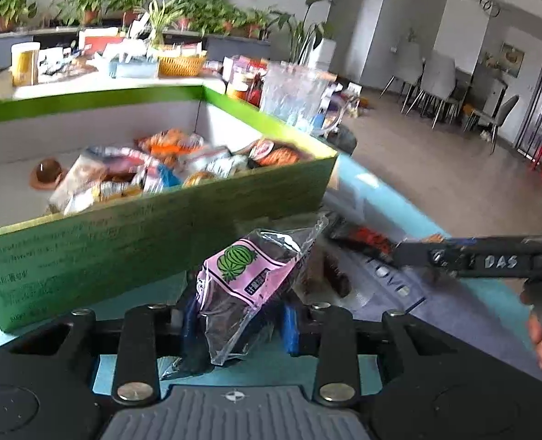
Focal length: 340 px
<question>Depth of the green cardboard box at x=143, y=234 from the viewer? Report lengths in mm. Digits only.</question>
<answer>184</answer>
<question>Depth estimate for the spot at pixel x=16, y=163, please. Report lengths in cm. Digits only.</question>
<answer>26.9</answer>
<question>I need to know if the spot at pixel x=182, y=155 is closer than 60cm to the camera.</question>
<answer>Yes.</answer>
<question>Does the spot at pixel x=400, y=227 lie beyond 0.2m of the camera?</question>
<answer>Yes.</answer>
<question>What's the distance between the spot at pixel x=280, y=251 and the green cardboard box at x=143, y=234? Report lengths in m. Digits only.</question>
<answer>0.087</answer>
